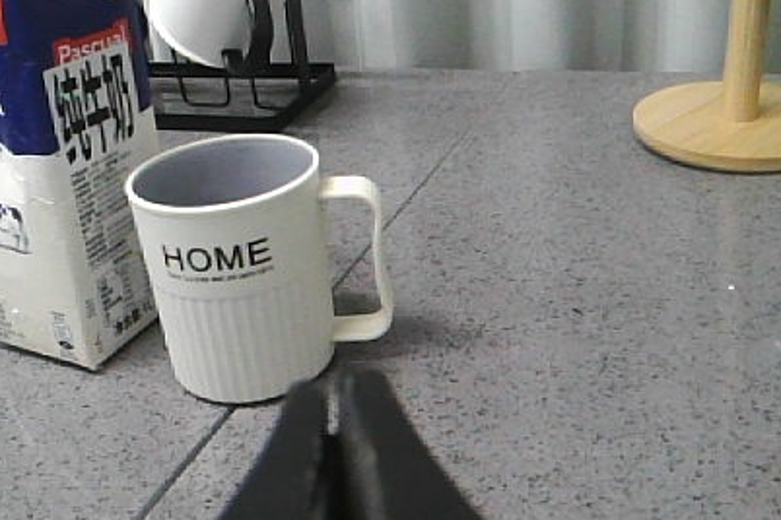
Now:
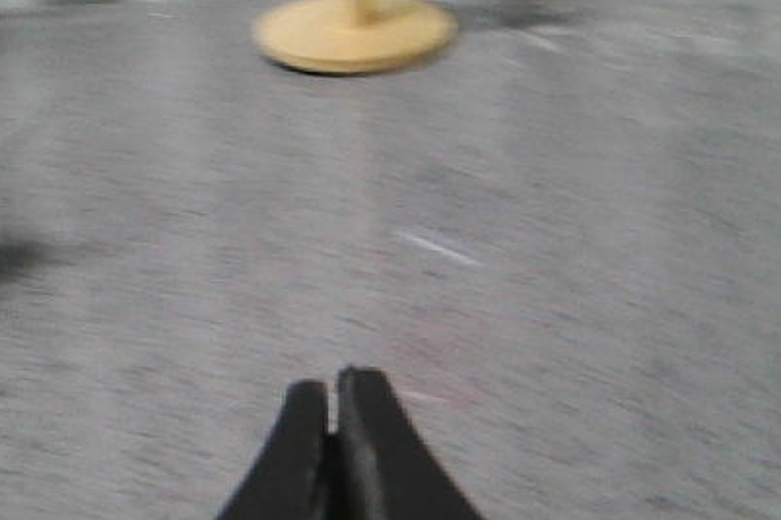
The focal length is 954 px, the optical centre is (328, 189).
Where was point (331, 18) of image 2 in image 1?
[714, 109]
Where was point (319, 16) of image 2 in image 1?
[701, 105]
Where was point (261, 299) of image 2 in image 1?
[651, 419]
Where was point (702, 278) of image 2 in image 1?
out of view
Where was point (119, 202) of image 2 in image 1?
[499, 288]
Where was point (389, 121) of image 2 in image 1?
[780, 231]
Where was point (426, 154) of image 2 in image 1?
out of view
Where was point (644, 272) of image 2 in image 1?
out of view
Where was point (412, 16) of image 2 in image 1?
out of view
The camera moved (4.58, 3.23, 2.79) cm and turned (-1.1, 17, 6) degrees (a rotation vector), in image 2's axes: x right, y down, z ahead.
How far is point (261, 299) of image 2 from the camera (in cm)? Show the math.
Match in image 1: (651, 419)
Lens distortion: small
Corrected for the turn = (651, 419) rotated by (1.1, -17, -6) degrees = (376, 369)
Shift in x = 376 - 261 = 115 px
Pixels from centre = 376 - 328 = 48 px
Depth = (focal length · move right - pixels from centre · move ahead) / shift = (954 · 4.58 - 48 · 2.79) / 115 = (4369.32 - 133.92) / 115 = 4235.4 / 115 = 36.8 cm
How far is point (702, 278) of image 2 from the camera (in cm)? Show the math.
Match in image 1: out of view, so can't triangulate
Depth ≈ 36.7 cm
